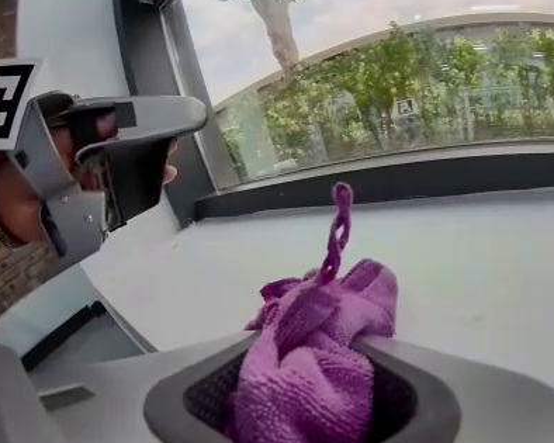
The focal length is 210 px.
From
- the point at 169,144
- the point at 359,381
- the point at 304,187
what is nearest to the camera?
the point at 359,381

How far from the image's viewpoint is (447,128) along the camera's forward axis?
10.05 inches

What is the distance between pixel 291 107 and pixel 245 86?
12.5 centimetres

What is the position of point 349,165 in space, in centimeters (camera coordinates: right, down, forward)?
(11.9, -9.4, 33.2)

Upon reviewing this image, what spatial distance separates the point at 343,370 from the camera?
0.214ft

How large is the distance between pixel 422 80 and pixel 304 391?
0.397 m

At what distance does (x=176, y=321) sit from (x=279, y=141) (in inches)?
14.96

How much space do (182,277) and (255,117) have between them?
1.168 ft

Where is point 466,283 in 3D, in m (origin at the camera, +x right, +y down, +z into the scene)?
(0.141, 0.047, 0.120)

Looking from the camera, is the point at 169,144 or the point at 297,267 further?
the point at 297,267

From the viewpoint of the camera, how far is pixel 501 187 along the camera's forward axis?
0.591 ft

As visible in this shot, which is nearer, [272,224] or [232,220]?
[272,224]

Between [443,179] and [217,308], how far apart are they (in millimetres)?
311

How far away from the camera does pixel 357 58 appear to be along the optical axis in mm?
285

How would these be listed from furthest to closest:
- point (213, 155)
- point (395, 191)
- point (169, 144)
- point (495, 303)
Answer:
point (213, 155) → point (395, 191) → point (169, 144) → point (495, 303)

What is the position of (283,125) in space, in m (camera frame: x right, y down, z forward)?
(0.010, -0.198, 0.420)

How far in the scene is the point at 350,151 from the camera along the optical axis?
1.202ft

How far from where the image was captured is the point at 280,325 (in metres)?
0.090

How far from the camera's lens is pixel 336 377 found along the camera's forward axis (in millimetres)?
65

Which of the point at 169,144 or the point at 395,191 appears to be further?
the point at 395,191

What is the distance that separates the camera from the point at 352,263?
0.197 metres

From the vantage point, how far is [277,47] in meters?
0.345

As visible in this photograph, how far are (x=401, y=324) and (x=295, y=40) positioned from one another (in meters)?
0.456
